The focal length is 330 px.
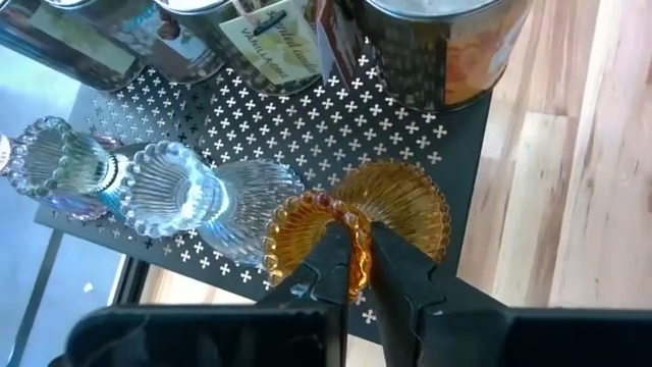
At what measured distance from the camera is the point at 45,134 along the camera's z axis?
0.156m

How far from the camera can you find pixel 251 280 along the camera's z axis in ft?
0.653

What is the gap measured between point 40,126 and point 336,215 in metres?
0.155

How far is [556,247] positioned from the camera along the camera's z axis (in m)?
0.275

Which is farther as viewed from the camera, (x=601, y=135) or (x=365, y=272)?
(x=601, y=135)

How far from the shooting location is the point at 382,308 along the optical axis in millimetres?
81

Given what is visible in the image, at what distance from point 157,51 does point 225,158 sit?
78 mm

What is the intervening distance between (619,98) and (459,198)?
22.3 cm

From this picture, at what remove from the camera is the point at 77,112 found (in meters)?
0.259

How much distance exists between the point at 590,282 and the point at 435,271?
278mm

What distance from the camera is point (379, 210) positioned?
126mm

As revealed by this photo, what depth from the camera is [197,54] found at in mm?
214

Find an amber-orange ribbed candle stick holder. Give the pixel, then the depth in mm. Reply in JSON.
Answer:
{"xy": [392, 204], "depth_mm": 127}

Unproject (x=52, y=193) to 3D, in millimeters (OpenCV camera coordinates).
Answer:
(-124, 3, 147)

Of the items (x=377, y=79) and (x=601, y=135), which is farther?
(x=601, y=135)

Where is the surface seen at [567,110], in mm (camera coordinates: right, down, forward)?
(211, -67, 288)

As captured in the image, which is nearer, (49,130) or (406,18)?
(406,18)

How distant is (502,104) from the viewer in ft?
0.997
